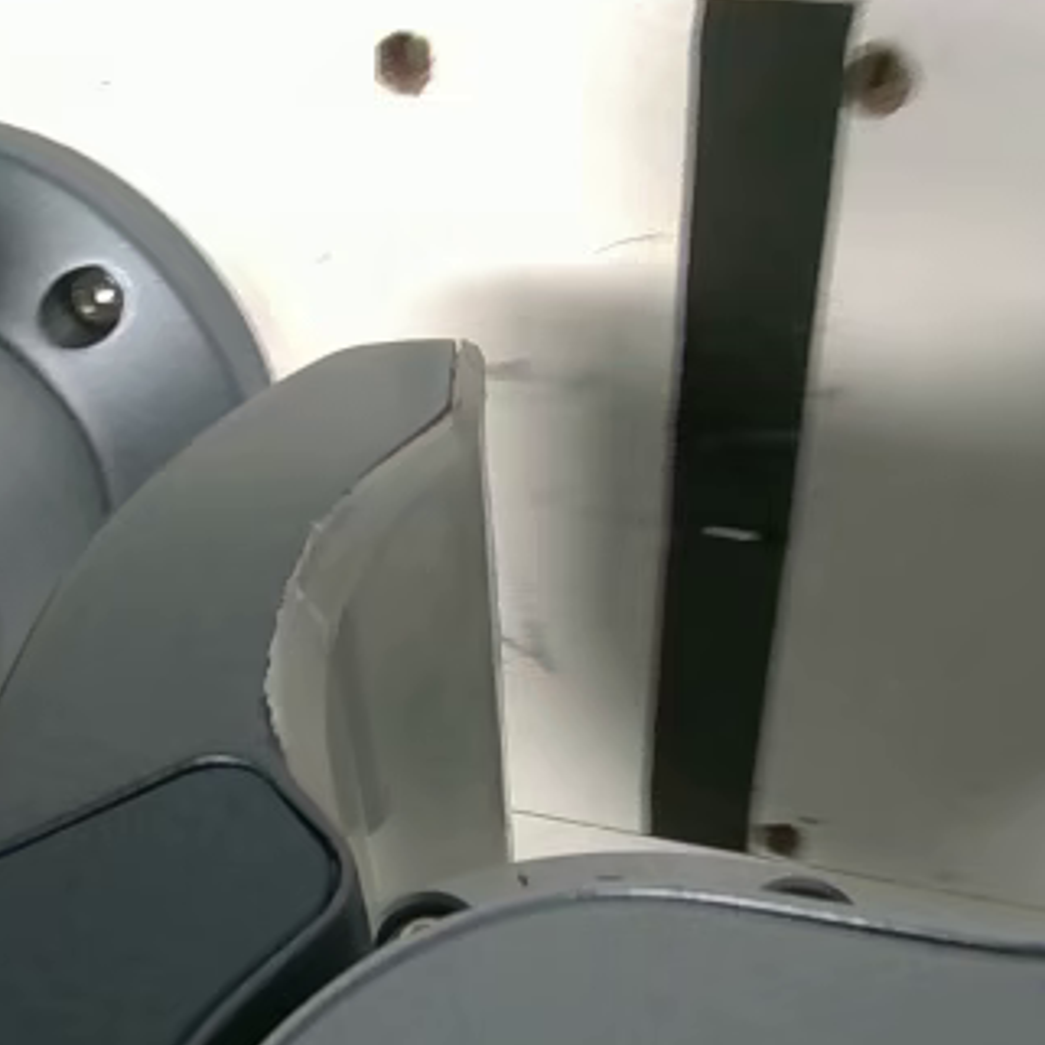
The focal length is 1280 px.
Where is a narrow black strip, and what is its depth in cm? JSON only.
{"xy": [773, 56], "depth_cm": 16.6}
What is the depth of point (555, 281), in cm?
18.9
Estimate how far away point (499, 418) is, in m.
0.203
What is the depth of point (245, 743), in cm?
7.6
